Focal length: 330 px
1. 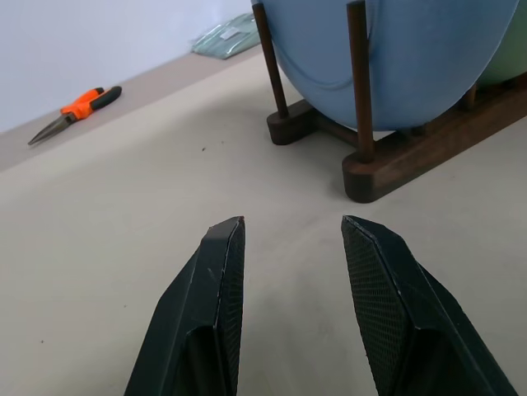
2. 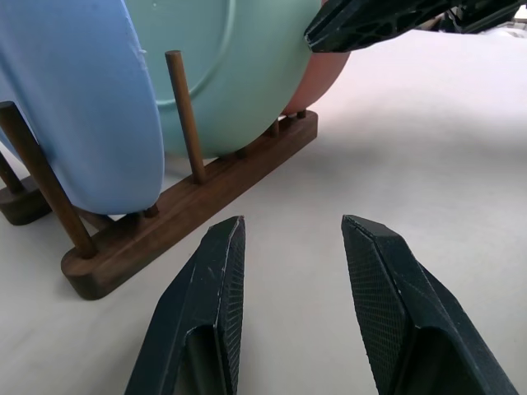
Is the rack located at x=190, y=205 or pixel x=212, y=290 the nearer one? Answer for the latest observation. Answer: pixel x=212, y=290
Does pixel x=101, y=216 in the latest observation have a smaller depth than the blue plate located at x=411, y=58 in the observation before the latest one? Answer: nope
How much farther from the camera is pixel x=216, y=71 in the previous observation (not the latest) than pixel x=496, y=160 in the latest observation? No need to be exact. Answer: 23 centimetres
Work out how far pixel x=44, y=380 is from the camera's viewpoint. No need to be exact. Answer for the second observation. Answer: approximately 13 centimetres
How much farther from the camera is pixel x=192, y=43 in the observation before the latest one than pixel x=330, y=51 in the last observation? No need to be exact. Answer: 43 centimetres
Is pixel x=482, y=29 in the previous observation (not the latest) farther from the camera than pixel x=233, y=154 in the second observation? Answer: nope
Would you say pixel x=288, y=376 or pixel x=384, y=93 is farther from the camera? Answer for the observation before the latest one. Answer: pixel x=384, y=93
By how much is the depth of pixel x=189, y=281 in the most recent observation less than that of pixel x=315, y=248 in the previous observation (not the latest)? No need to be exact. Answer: 9 centimetres
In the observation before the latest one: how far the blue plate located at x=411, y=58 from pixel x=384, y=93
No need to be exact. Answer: approximately 2 centimetres
